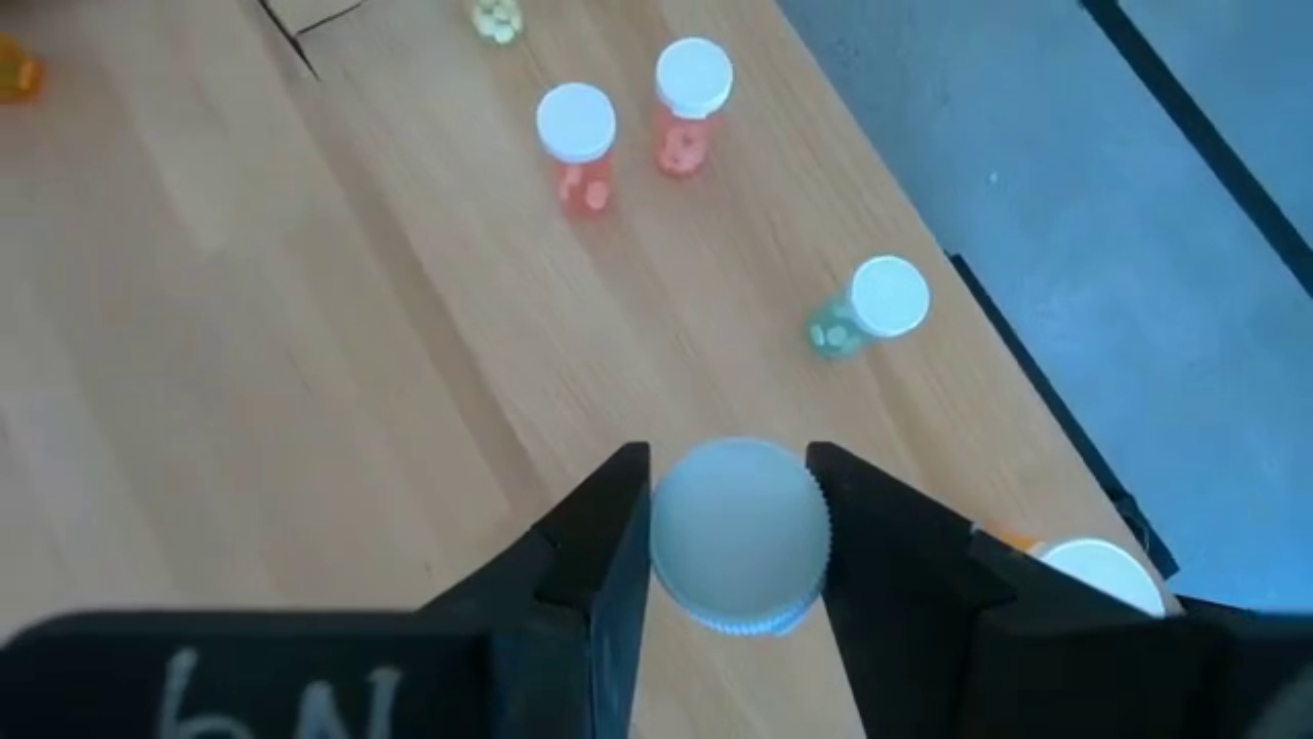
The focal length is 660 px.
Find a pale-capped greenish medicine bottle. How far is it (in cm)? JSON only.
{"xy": [741, 538], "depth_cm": 8.9}
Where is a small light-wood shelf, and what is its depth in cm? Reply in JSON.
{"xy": [308, 391], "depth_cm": 40.1}
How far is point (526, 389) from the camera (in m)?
0.268
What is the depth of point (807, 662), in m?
0.247
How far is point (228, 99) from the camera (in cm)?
42.6
